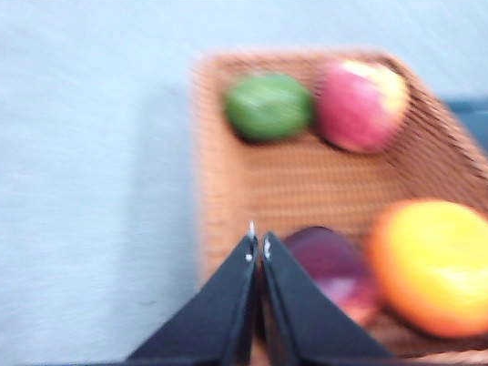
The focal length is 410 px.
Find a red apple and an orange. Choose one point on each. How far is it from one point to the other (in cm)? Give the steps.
Red apple: at (363, 97), depth ≈ 32.2 cm
Orange: at (448, 266), depth ≈ 21.0 cm
Difference in the image plane ≈ 10.0 cm
Depth difference = 32.2 - 21.0 = 11.2 cm
Straight-line distance = sqrt(difference in the image plane^2 + depth difference^2) = sqrt(10.0^2 + 11.2^2) = 15.0 cm
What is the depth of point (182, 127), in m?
0.399
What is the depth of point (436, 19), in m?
0.640
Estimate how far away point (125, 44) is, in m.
0.529
